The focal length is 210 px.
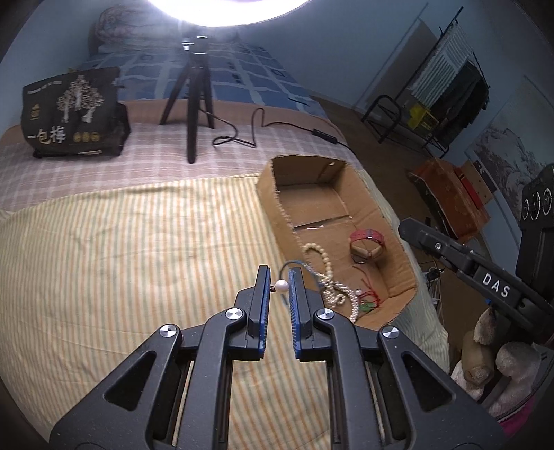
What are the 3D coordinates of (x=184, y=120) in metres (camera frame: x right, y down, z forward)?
(-0.188, -0.196, 0.367)

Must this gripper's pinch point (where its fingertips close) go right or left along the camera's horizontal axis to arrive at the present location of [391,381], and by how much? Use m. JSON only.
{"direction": "right", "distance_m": 0.035}

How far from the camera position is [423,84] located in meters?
1.241

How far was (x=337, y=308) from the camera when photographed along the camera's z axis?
0.262 metres

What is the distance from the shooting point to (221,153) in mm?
352

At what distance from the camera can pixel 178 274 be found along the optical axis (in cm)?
21.8

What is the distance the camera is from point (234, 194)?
12.20 inches

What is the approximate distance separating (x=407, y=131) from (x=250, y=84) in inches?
89.68

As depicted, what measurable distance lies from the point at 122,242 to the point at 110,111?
18.9 cm

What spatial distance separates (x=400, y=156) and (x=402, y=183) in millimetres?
477

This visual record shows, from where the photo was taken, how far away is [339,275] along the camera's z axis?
0.957 ft

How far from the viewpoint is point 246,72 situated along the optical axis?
681 millimetres

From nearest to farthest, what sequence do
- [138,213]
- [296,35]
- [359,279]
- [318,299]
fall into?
1. [318,299]
2. [138,213]
3. [359,279]
4. [296,35]

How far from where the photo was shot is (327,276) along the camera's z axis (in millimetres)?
276

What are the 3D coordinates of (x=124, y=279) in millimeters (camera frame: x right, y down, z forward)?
(-171, 68, 187)

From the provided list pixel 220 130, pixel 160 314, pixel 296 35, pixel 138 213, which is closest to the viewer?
pixel 160 314

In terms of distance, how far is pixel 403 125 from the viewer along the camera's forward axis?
1.605 m

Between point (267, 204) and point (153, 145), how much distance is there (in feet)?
0.745

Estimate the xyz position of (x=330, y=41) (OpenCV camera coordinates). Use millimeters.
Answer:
(416, -1398, 1218)

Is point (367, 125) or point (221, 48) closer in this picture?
point (221, 48)

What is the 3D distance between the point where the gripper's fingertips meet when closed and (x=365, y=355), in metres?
0.077

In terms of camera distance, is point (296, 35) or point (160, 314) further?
point (296, 35)

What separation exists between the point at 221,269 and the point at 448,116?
98.39 inches

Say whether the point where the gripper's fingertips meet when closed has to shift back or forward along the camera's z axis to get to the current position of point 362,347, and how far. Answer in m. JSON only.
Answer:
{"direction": "back", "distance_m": 0.068}

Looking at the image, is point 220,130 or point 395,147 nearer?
point 220,130

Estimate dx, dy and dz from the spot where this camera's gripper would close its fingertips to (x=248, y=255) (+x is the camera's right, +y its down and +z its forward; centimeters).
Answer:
(-3.7, 1.1, 13.4)

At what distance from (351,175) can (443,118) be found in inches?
91.02
